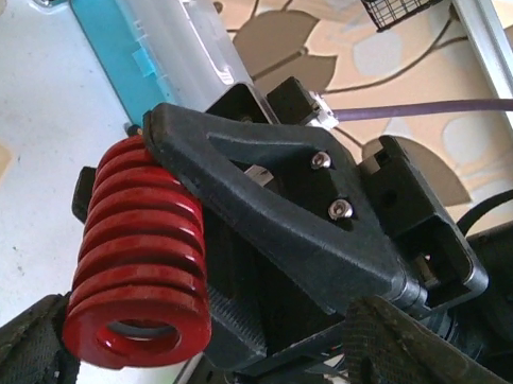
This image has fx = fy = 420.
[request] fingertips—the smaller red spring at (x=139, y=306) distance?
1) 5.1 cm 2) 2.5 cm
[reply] 2)
